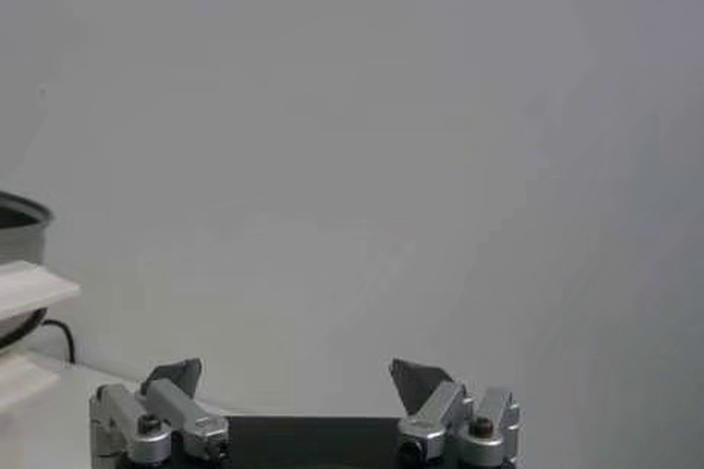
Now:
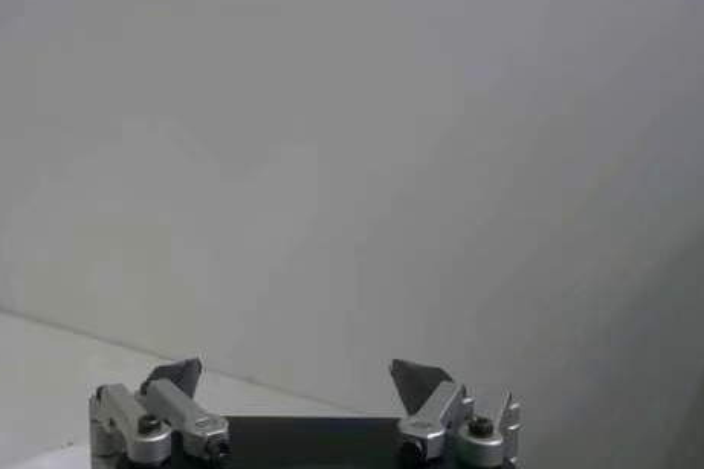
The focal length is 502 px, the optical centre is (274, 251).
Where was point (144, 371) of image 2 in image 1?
hidden
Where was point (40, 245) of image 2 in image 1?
[139, 306]
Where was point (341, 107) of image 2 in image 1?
[442, 161]
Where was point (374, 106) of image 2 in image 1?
[478, 158]
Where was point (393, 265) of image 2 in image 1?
[504, 321]
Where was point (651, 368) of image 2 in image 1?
out of view
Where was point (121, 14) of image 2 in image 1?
[214, 81]
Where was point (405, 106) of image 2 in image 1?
[511, 156]
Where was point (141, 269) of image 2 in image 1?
[238, 329]
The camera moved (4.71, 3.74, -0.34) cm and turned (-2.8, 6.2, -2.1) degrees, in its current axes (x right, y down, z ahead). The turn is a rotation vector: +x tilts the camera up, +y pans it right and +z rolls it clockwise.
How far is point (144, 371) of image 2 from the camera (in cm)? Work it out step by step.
In image 1: hidden, so can't triangulate
Depth ≈ 54.5 cm
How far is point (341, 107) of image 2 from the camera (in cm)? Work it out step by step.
In image 1: (442, 161)
Lens distortion: small
With the camera's turn undone = (442, 161) rotated by (2.8, -6.2, 2.1) degrees = (388, 144)
Parallax in x = 388 - 341 = 47 px
Pixels from centre = 388 - 274 = 114 px
Depth = (focal length * move right - pixels from centre * move ahead) / parallax = (502 * 4.71 - 114 * (-0.34)) / 47 = (2364.42 - (-38.76)) / 47 = 2403.18 / 47 = 51.1 cm
